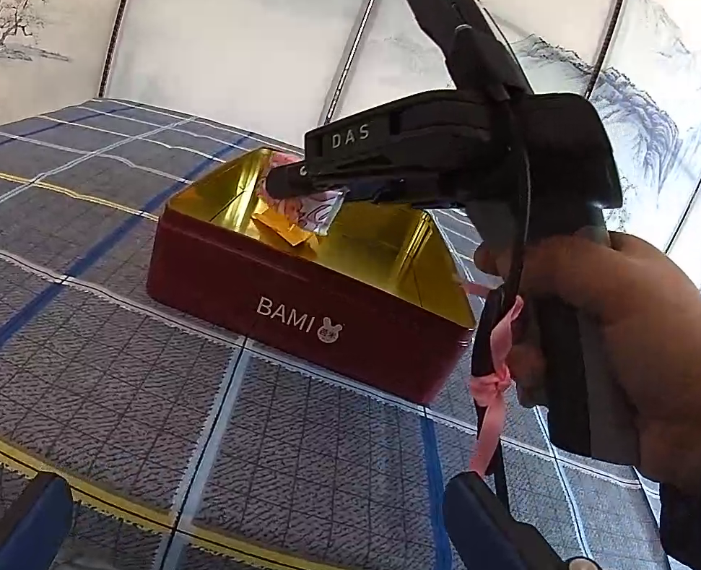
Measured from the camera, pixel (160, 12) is 75 cm away.
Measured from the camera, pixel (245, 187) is 40 cm away.
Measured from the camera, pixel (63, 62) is 79 cm away.
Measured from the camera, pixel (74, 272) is 21 cm away.
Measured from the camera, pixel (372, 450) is 19 cm away.
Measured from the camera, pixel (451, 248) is 56 cm away.
